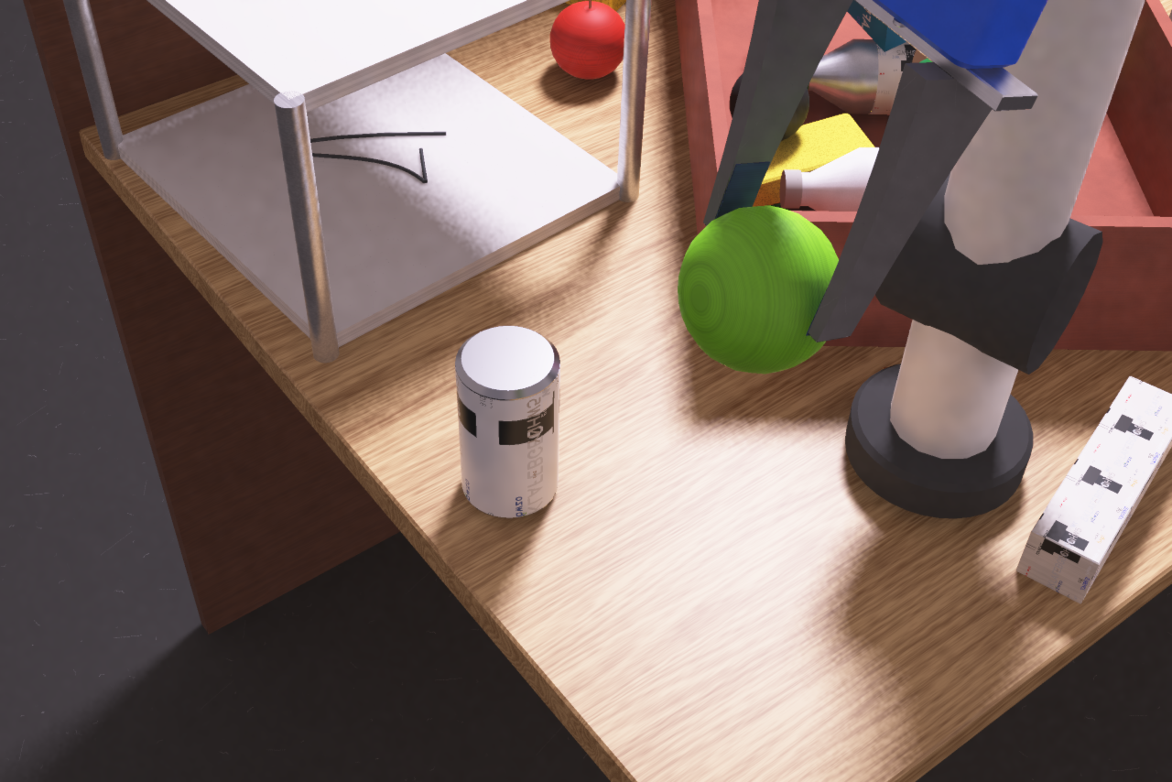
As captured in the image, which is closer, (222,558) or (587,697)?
(587,697)

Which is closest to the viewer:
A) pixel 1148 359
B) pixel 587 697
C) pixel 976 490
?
pixel 587 697

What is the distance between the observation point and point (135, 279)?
138.5cm

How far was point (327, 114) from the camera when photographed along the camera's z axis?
4.105ft

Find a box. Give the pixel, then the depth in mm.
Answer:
(1100, 492), 926 mm

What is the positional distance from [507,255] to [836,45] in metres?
0.447

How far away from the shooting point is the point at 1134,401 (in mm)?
986

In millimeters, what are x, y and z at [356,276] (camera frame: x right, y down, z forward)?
(-178, -89, 1100)

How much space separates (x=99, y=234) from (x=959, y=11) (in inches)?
41.08

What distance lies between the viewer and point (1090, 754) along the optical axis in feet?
5.566

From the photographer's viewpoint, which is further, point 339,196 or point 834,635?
point 339,196

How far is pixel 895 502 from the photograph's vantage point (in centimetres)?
96.3

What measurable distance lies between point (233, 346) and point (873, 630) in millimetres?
860

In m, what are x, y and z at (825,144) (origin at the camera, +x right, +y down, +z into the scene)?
(0.198, -0.204, 1.170)

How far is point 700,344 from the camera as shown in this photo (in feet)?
1.878

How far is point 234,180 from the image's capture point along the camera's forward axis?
46.50 inches

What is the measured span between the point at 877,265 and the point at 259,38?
0.566 metres

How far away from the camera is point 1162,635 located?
1.820 metres
